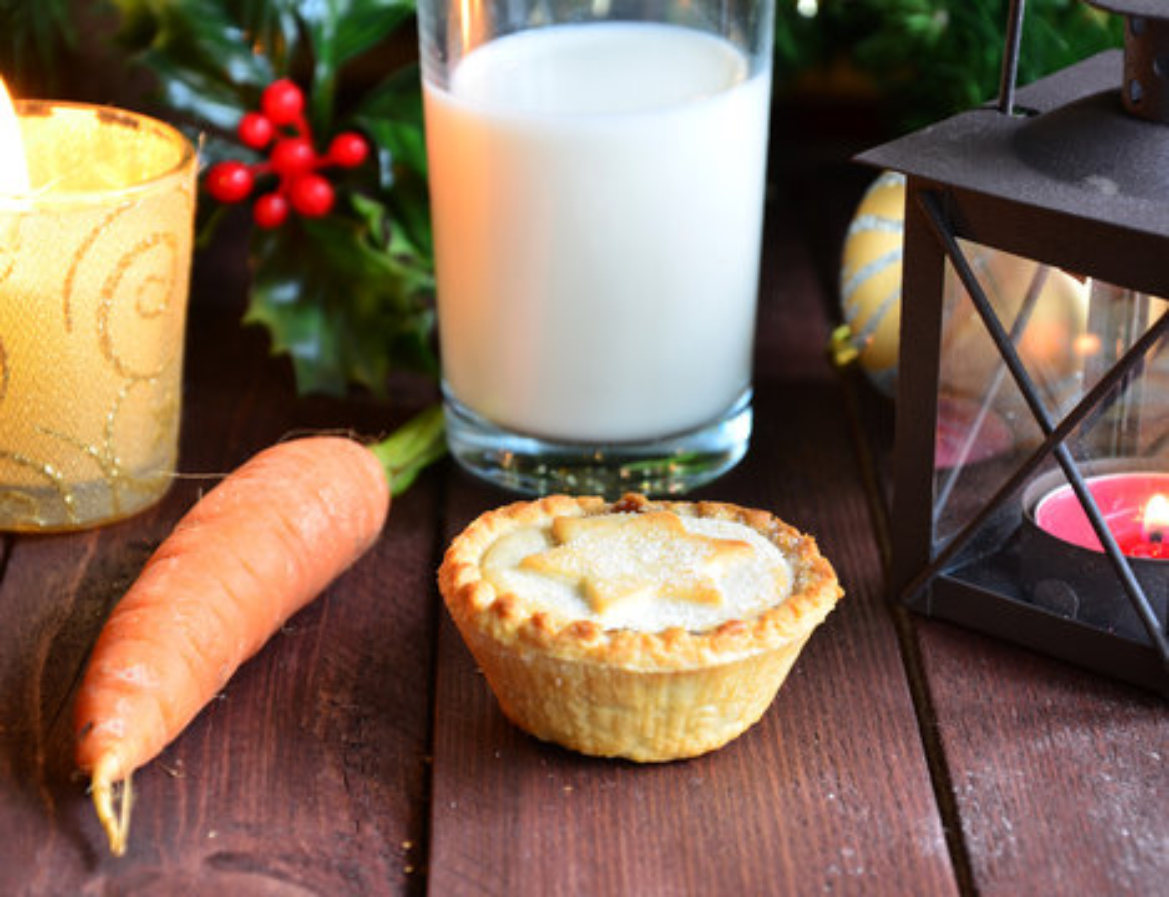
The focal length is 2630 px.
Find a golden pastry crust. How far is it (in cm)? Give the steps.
Position in the image: (624, 661)
Edges: (459, 631), (798, 651)
Apparent size = √((798 - 459)² + (651 - 631)²) = 340 px
Real size ≈ 6.1 cm
Distance = focal length · real size / apparent size = 2630 · 6.1 / 340 = 47.2 cm
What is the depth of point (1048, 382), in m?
0.508
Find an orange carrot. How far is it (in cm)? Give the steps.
Position in the image: (230, 594)
Edges: (76, 758), (429, 409)
Apparent size = √((429 - 76)² + (758 - 409)²) = 496 px
Real size ≈ 9.8 cm
Distance = focal length · real size / apparent size = 2630 · 9.8 / 496 = 52.0 cm
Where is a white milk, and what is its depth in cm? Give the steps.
Position in the image: (596, 227)
Edges: (591, 437), (606, 23)
Apparent size = √((606 - 591)² + (437 - 23)²) = 414 px
Real size ≈ 8.7 cm
Distance = focal length · real size / apparent size = 2630 · 8.7 / 414 = 55.3 cm
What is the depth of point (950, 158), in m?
0.489
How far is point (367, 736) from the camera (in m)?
0.497
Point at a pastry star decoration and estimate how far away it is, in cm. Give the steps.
Position in the image: (636, 559)
Edges: (527, 556), (749, 556)
Apparent size = 749 - 527 = 222 px
Real size ≈ 4.1 cm
Distance = focal length · real size / apparent size = 2630 · 4.1 / 222 = 48.6 cm
